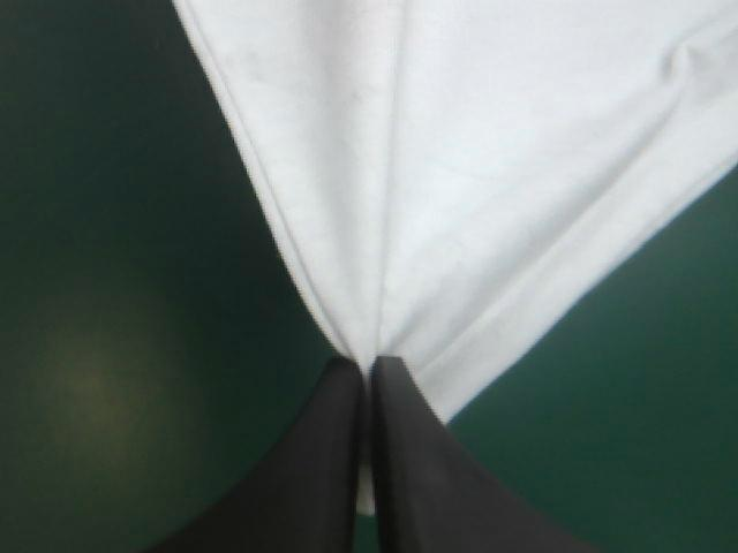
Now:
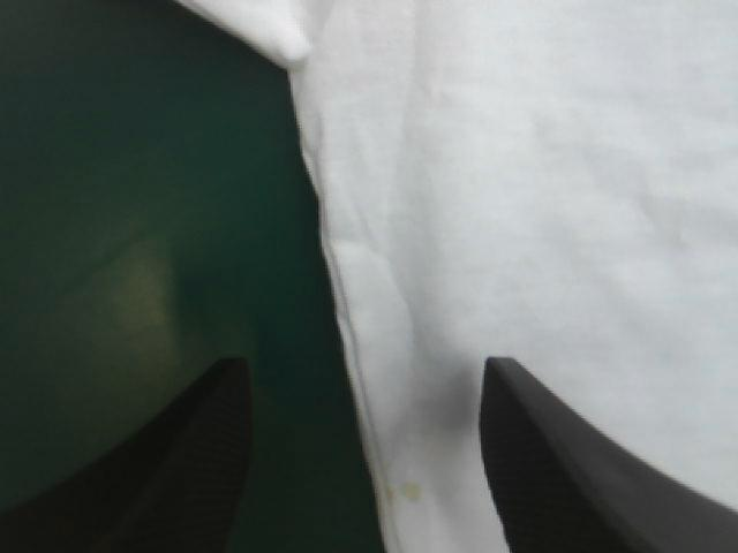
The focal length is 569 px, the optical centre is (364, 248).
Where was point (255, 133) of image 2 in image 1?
[143, 115]
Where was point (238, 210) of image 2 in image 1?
[137, 156]
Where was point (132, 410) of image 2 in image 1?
[84, 275]
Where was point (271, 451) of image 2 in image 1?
[167, 291]
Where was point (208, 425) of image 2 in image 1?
on the gripper
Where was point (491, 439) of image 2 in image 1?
on the gripper
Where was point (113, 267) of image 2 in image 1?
[69, 194]
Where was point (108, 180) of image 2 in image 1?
[65, 146]
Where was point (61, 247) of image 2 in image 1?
[39, 184]
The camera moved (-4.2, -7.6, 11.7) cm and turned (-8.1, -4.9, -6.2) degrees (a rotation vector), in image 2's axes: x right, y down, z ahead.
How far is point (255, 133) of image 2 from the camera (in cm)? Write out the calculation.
In image 1: (143, 115)
Lens distortion: small
With the camera's turn undone = (143, 115) rotated by (8.1, 4.9, 6.2) degrees = (209, 11)
Shift in y = 11 − 133 = -122 px
Pixels from centre = 11 − 248 = -237 px
Depth = (focal length × move down − pixels from centre × move ahead) / shift = (569 × (-7.6) − (-237) × 11.7) / (-122) = (-4324.4 − (-2772.9)) / (-122) = -1551.5 / (-122) = 12.7 cm
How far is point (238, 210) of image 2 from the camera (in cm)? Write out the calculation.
In image 1: (137, 156)
Lens distortion: small
With the camera's turn undone = (137, 156) rotated by (8.1, 4.9, 6.2) degrees = (200, 53)
Shift in y = 53 − 210 = -157 px
Pixels from centre = 53 − 248 = -195 px
Depth = (focal length × move down − pixels from centre × move ahead) / shift = (569 × (-7.6) − (-195) × 11.7) / (-157) = (-4324.4 − (-2281.5)) / (-157) = -2042.9 / (-157) = 13.0 cm
